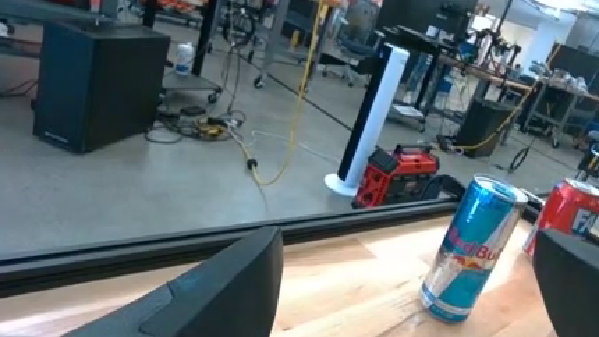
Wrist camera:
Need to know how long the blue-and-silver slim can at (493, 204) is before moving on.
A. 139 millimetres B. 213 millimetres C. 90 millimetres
A
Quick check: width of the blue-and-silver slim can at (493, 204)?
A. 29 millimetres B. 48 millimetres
B
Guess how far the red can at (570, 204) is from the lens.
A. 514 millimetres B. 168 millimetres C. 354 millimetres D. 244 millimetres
A
